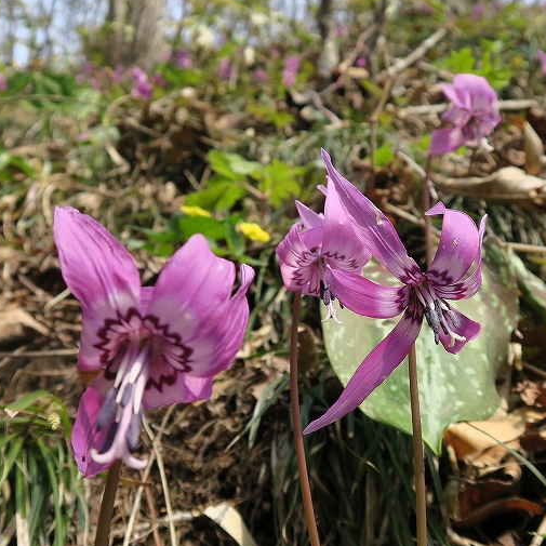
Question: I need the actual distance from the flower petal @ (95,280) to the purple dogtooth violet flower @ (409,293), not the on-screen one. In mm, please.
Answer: Somewhere around 98 mm.

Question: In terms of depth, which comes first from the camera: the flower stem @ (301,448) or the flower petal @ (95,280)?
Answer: Pretty sure it's the flower petal.

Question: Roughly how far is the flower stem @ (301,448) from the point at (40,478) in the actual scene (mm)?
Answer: Looks like 155 mm.

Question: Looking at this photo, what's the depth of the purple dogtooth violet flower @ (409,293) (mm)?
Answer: Roughly 194 mm.

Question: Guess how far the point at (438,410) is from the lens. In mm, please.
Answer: It's 239 mm away.

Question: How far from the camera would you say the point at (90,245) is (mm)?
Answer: Estimated at 161 mm.

